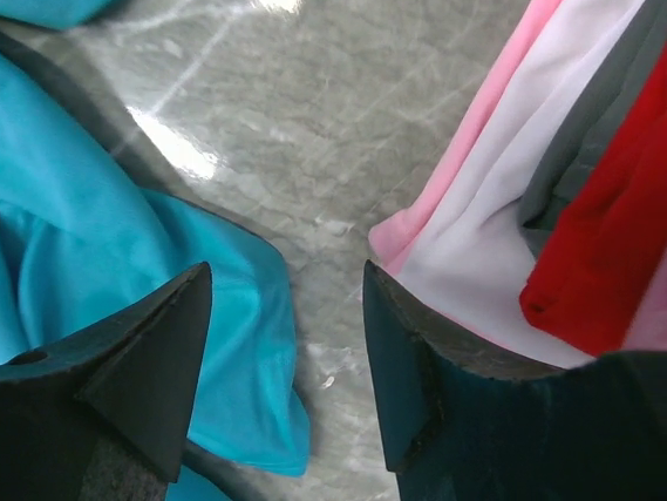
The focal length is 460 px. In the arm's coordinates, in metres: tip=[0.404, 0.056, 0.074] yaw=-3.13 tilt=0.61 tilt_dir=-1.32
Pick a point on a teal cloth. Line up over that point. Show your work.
Teal cloth: pixel (40, 239)
Spot straight below the gripper: (314, 217)
Gap right in the picture ~ -0.135 m
Gap up in the picture ~ -0.014 m
Picture right, in the arm's axes = (cos(yaw), sin(yaw)) = (cos(-3.13), sin(-3.13)) = (-1.000, -0.012)
Picture up, in the arm's axes = (-sin(yaw), cos(yaw)) = (0.012, -1.000)
Move = gap right * picture right + gap up * picture up = -0.135 * (-1.000, -0.012) + (-0.014) * (0.012, -1.000) = (0.135, 0.016) m
Target = tip + move = (0.404, 0.056) + (0.135, 0.016) = (0.539, 0.072) m
Distance to move = sqrt(0.135**2 + 0.016**2) = 0.136 m
Lined up to begin with (within 0.02 m)? 0.136 >= 0.02, so no
